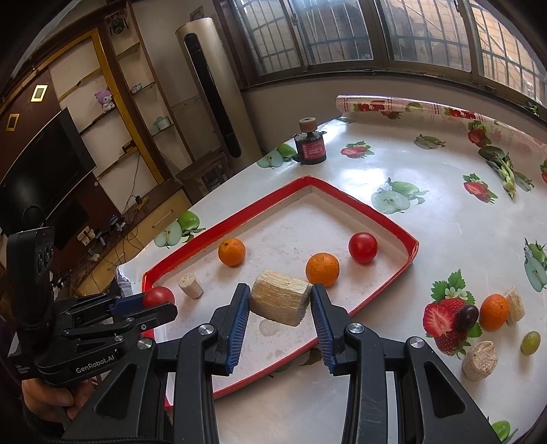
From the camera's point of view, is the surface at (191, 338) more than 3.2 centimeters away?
yep
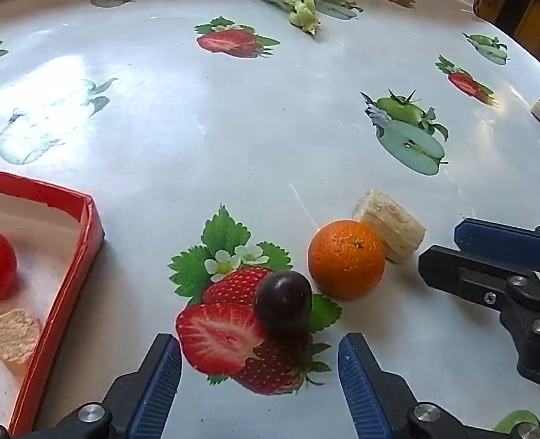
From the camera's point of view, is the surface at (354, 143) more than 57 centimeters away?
nope
